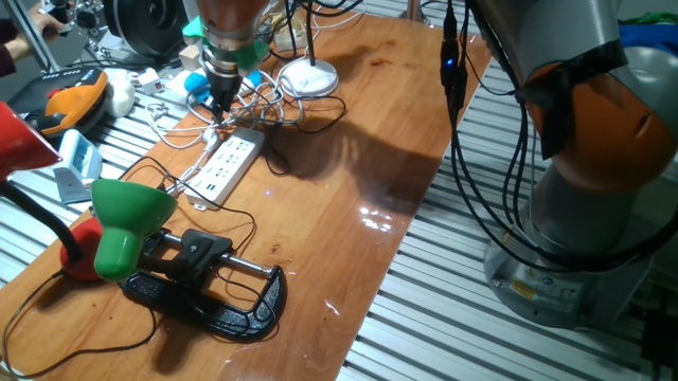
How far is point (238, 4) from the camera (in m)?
0.768
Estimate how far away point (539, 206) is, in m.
0.687
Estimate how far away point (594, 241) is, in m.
0.654
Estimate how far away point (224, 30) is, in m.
0.827
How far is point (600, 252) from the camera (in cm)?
66.0
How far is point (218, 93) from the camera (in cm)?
98.8
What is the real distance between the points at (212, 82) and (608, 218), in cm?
73.5
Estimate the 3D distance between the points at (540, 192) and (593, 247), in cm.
10.0
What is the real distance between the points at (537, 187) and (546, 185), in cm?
1.3
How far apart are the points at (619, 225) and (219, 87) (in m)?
0.737
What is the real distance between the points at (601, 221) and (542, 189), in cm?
8.5
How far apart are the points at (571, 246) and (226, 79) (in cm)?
67.8
